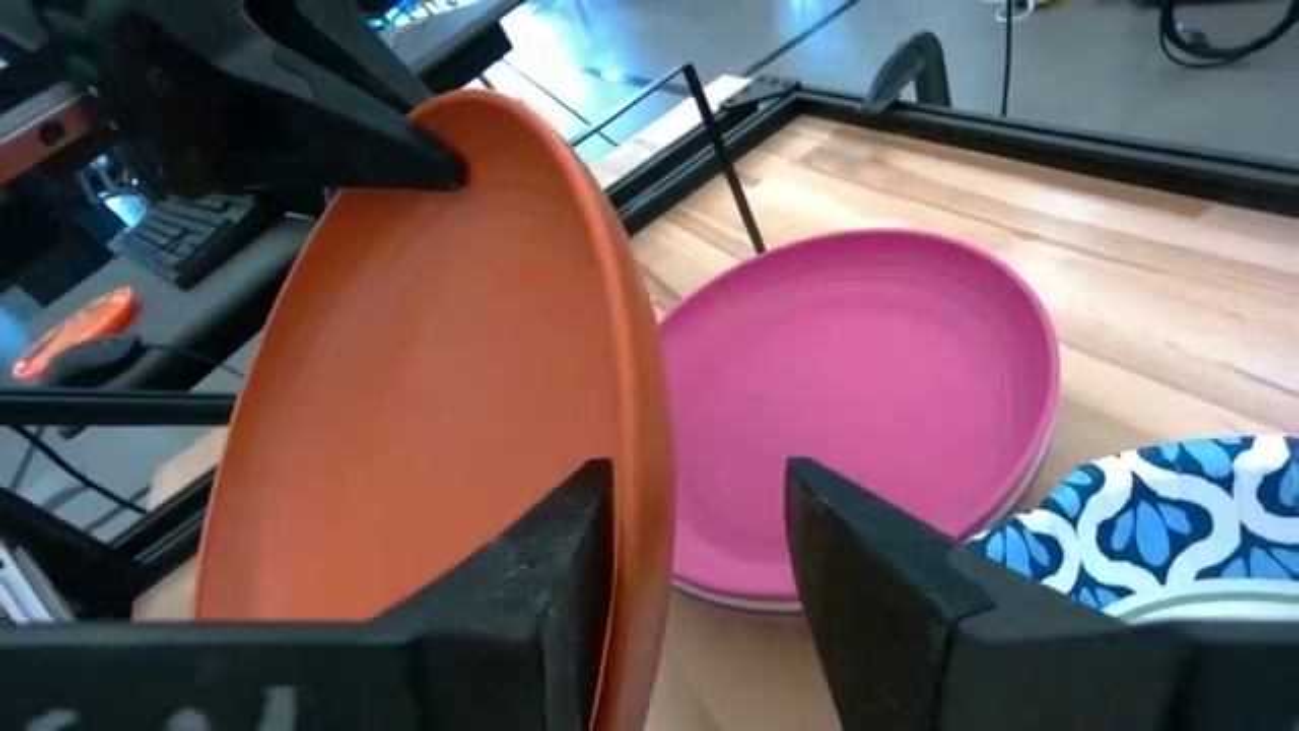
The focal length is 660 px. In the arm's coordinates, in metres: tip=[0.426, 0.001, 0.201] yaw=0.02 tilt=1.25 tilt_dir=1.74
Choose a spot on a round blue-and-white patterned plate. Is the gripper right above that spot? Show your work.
Round blue-and-white patterned plate: at (1170, 516)
Where the gripper would land: (706, 482)
Error right in the image ≈ 0.103 m
Error up in the image ≈ 0.047 m (measured in the arm's xy plane; from this camera angle, the point appears below the landing spot)
Image right, in the arm's axes = (cos(yaw), sin(yaw)) = (cos(0.02), sin(0.02)) = (1.000, 0.020)
Image up, in the arm's axes = (-sin(yaw), cos(yaw)) = (-0.020, 1.000)
Move = error right * image right + error up * image up = 0.103 * (1.000, 0.020) + 0.047 * (-0.020, 1.000) = (0.102, 0.049) m
New position = tip + move = (0.426, 0.001) + (0.102, 0.049) = (0.528, 0.050) m
Distance to move = sqrt(0.102^2 + 0.049^2) = 0.113 m
Lined up (within 0.02 m)? 0.113 >= 0.02, so no
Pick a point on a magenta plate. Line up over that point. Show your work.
Magenta plate: at (863, 356)
Where the gripper would land: (706, 482)
Error right in the image ≈ 0.039 m
Error up in the image ≈ 0.164 m
Image right, in the arm's axes = (cos(yaw), sin(yaw)) = (cos(0.02), sin(0.02)) = (1.000, 0.020)
Image up, in the arm's axes = (-sin(yaw), cos(yaw)) = (-0.020, 1.000)
Move = error right * image right + error up * image up = 0.039 * (1.000, 0.020) + 0.164 * (-0.020, 1.000) = (0.036, 0.165) m
New position = tip + move = (0.426, 0.001) + (0.036, 0.165) = (0.462, 0.166) m
Distance to move = sqrt(0.036^2 + 0.165^2) = 0.169 m
Lined up already (within 0.02 m)? 0.169 >= 0.02, so no
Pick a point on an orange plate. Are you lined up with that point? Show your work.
Orange plate: at (457, 374)
Where the gripper would land: (706, 482)
Error right in the image ≈ -0.071 m
Error up in the image ≈ 0.066 m
Image right, in the arm's axes = (cos(yaw), sin(yaw)) = (cos(0.02), sin(0.02)) = (1.000, 0.020)
Image up, in the arm's axes = (-sin(yaw), cos(yaw)) = (-0.020, 1.000)
Move = error right * image right + error up * image up = -0.071 * (1.000, 0.020) + 0.066 * (-0.020, 1.000) = (-0.072, 0.065) m
New position = tip + move = (0.426, 0.001) + (-0.072, 0.065) = (0.354, 0.066) m
Distance to move = sqrt((-0.072)^2 + 0.065^2) = 0.097 m
Lined up (within 0.02 m)? 0.097 >= 0.02, so no
